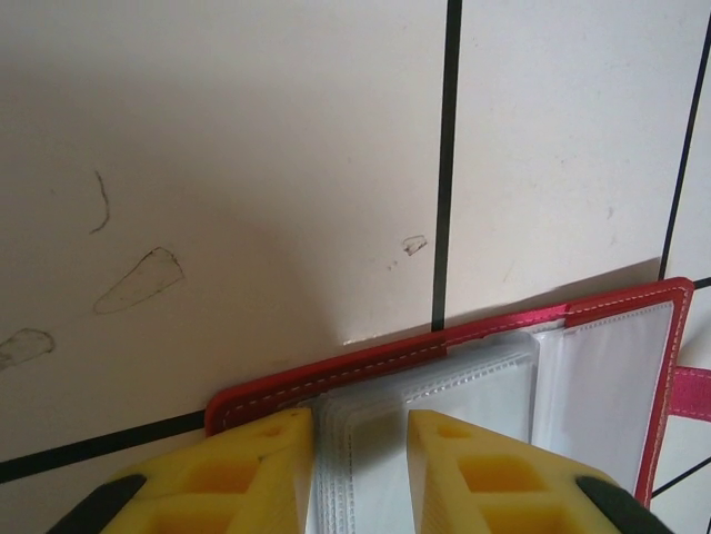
Estimate the camera's range to the red cover at (389, 356). I need it in meters. A rough figure will do. Return JSON. -> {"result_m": 0.10}
Estimate the camera's range to point (429, 514). I need it in meters. A rough figure will do. Return JSON. -> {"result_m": 0.07}
Estimate the camera's range to point (489, 79). I need it in meters. A rough figure will do. Return JSON. -> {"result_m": 0.10}
Estimate the camera's range to point (254, 485). I need it in meters. A rough figure will do. Return JSON. -> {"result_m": 0.06}
Estimate the camera's range to point (691, 507). I need it in meters. A rough figure will do. Return JSON. -> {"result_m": 0.22}
Estimate the camera's range to point (516, 403). I need it in meters. A rough figure will do. Return JSON. -> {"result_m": 0.12}
Tell me how far into the scene point (391, 35) sits, measured from the camera. I need it in meters. A rough figure will do. Return JSON. -> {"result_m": 0.09}
